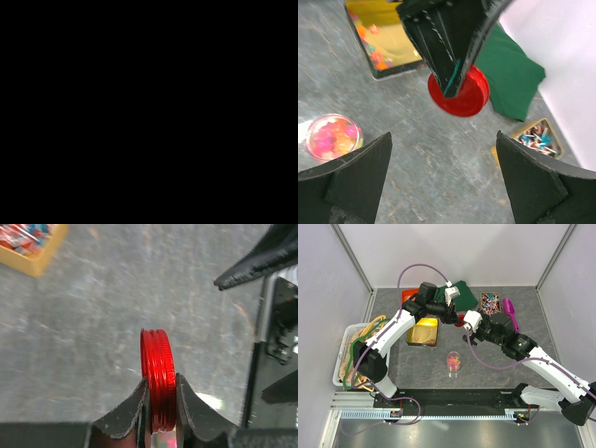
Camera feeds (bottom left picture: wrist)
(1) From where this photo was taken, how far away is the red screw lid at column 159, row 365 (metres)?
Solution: Roughly 0.119 m.
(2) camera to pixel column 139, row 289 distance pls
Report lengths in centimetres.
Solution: Roughly 44.6 cm.
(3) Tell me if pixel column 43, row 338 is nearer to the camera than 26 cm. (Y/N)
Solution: N.
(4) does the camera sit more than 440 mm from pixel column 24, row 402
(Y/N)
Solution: N.
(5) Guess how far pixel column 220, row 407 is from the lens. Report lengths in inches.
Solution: Looks like 16.7 in.
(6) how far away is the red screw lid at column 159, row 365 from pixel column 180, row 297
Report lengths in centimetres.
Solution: 36.1 cm
